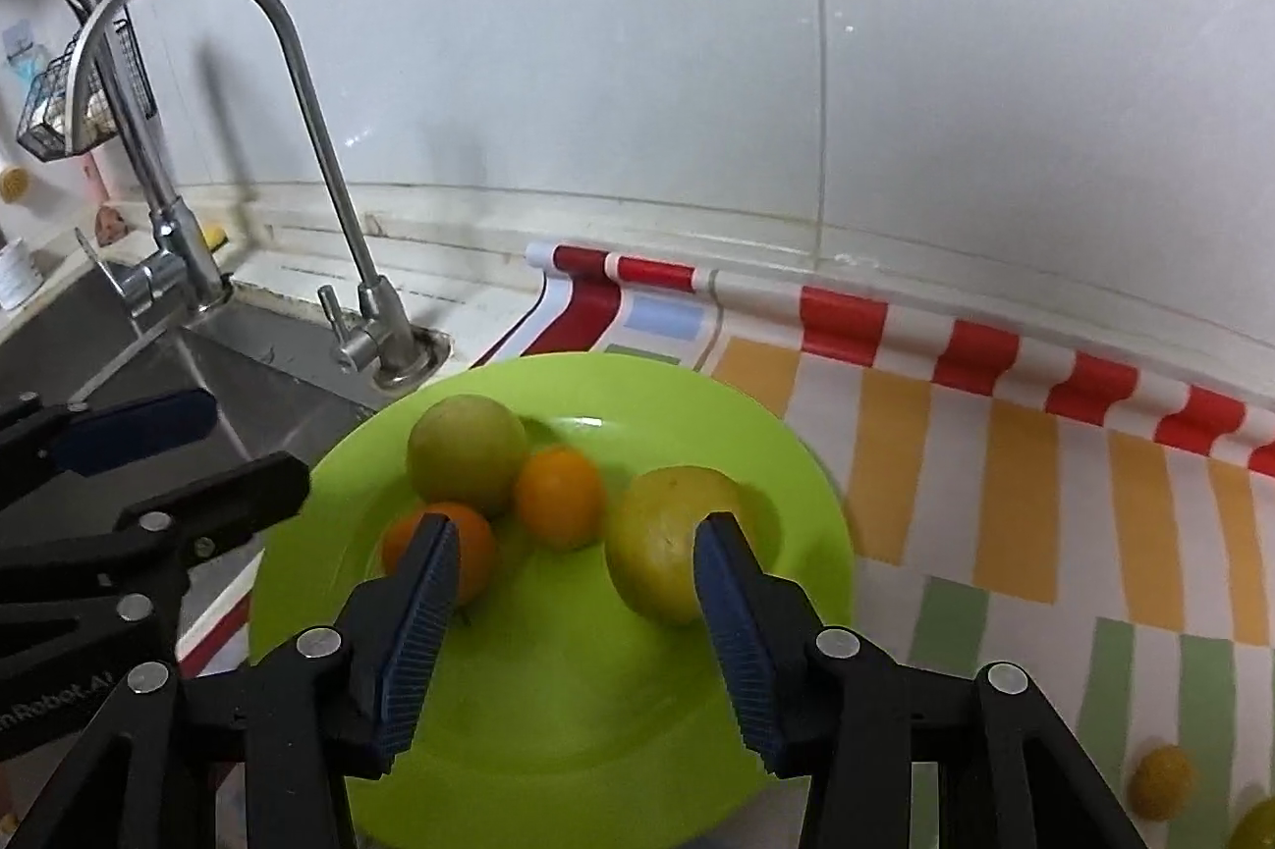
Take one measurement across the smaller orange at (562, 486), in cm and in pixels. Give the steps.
Real size ≈ 3.7 cm
Endpoints: (545, 545), (573, 450)
Size in the image = √((573 - 545)² + (545 - 450)²) = 99 px
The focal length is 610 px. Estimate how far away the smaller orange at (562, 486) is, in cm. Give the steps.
Distance = focal length × real size / size in the image = 610 × 3.7 / 99 = 22.8 cm
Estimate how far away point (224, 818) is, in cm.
14.0
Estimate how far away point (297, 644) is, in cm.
7.4
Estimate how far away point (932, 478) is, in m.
0.220
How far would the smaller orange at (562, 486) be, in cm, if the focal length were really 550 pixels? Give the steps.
Distance = focal length × real size / size in the image = 550 × 3.7 / 99 = 20.6 cm
